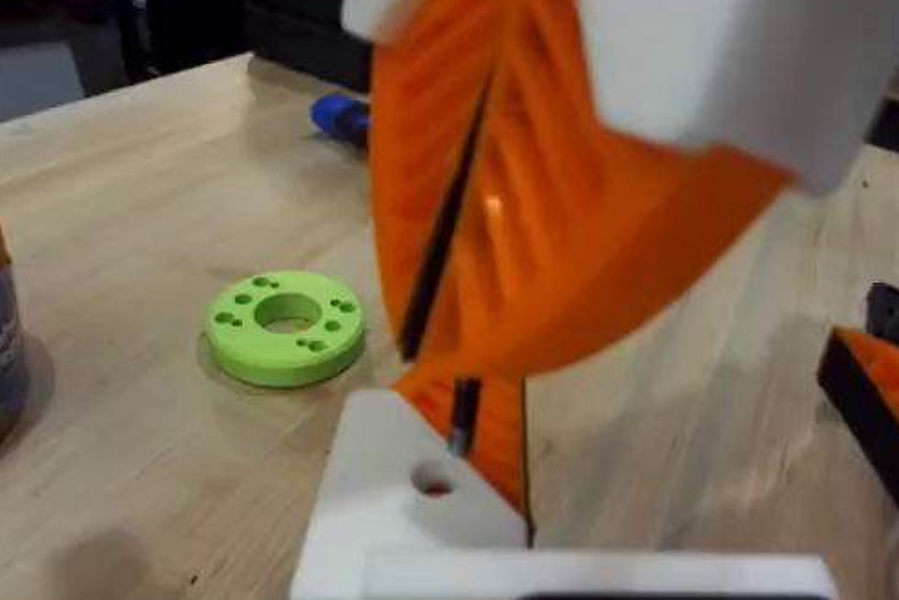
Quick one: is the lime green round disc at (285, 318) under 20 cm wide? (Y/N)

Y

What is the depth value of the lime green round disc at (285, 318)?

41.4 cm

